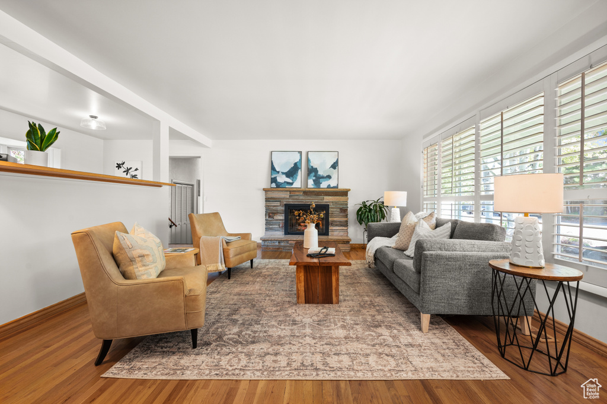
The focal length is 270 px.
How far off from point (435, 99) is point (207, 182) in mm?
5141

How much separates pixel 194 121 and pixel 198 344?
427cm

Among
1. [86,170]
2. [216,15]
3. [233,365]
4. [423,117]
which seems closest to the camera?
[233,365]

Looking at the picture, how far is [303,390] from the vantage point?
4.90ft

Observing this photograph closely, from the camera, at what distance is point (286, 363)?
172 centimetres

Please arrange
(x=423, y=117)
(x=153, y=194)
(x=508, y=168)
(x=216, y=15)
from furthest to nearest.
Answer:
1. (x=423, y=117)
2. (x=153, y=194)
3. (x=508, y=168)
4. (x=216, y=15)

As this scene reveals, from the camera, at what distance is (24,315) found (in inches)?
88.0

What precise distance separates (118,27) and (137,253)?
2000 millimetres

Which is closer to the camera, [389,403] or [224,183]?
[389,403]

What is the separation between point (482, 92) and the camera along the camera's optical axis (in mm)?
3354

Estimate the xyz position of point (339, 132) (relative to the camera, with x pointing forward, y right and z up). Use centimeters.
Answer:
(582, 80, 152)

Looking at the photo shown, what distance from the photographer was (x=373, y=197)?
645 centimetres

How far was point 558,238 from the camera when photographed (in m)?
2.29

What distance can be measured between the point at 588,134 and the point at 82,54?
15.3 ft

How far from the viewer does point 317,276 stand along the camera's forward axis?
278cm

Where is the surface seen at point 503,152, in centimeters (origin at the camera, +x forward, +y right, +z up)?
(293, 220, 54)

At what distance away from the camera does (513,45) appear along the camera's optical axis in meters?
2.56

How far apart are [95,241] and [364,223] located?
528 centimetres

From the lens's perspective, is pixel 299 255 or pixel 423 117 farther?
pixel 423 117

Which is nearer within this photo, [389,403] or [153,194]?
[389,403]

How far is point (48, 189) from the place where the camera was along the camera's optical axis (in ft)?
8.04

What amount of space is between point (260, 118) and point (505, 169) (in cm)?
383

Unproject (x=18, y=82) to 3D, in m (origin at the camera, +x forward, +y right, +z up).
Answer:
(3.53, -3.77, 1.58)
